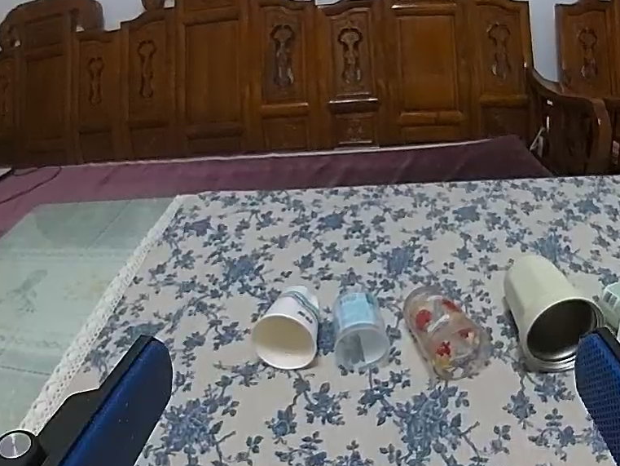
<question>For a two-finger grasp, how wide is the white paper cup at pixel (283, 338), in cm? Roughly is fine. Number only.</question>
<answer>6</answer>
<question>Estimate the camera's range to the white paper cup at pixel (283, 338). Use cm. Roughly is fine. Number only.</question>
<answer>51</answer>
